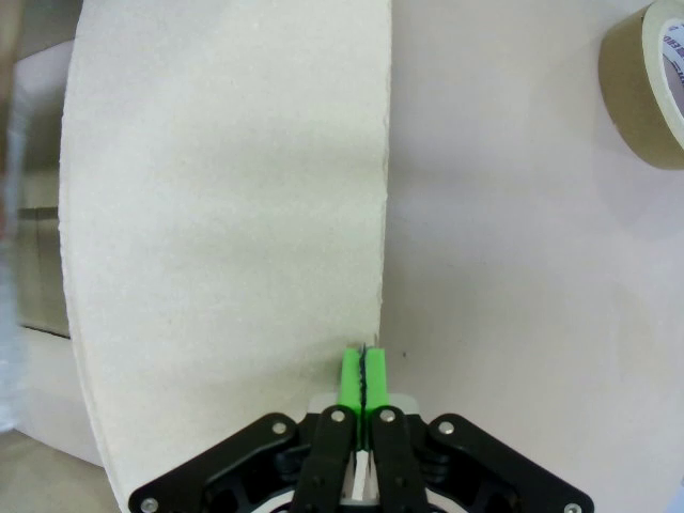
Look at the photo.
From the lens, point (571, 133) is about 7.5 in away.
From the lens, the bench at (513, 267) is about 8.1 in away.
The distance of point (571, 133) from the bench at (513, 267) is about 3.6 in.
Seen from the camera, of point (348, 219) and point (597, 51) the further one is point (597, 51).
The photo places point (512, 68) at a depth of 7.3 in.
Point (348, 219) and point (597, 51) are 8.2 in apart.
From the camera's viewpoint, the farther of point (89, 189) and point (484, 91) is point (484, 91).
